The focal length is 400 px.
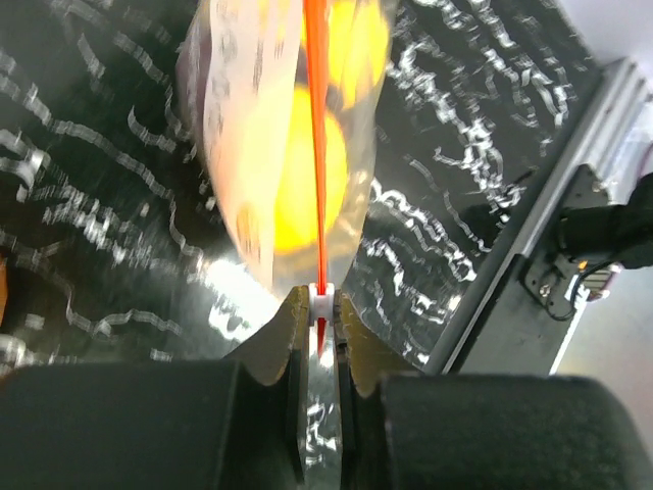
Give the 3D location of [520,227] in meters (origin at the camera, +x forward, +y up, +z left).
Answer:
(0.468, 0.026, -0.228)

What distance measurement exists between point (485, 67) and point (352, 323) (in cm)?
45.2

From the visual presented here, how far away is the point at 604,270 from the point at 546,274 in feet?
0.377

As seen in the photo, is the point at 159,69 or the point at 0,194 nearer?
the point at 0,194

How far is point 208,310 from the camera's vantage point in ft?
1.019

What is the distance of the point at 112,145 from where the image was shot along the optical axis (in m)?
0.287

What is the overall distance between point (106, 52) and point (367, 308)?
0.967 ft

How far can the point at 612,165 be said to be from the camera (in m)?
0.549

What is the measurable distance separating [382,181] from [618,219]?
0.859 ft

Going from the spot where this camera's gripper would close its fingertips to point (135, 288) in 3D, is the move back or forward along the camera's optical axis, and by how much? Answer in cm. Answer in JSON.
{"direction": "forward", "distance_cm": 14.0}

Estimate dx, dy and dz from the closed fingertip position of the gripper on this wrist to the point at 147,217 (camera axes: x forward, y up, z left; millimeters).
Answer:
(146, 42, 133)

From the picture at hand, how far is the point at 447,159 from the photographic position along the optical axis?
1.390 feet

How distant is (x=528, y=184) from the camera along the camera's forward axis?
0.478m

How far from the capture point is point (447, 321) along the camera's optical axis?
1.355ft

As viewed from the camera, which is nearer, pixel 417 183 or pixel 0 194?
pixel 0 194

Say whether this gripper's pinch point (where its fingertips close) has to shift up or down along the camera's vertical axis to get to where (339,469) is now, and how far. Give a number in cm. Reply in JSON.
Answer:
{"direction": "down", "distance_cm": 17.7}

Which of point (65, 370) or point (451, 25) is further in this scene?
point (451, 25)

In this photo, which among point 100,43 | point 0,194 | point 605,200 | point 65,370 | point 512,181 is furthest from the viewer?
point 605,200

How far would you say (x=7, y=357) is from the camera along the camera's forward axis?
255 millimetres

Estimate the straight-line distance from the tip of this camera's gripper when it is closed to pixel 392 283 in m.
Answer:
0.246

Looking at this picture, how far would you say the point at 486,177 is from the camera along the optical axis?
447 mm

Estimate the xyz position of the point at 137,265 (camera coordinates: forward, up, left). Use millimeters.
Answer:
(290, -13, 140)

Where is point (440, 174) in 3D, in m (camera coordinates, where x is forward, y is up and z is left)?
(0.418, 0.079, -0.118)

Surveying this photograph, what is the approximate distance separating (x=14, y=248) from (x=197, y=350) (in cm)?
14.0

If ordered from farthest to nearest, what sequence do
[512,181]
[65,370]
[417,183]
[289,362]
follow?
[512,181]
[417,183]
[289,362]
[65,370]

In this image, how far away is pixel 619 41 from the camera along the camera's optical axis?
570 mm

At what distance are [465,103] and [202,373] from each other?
0.467 meters
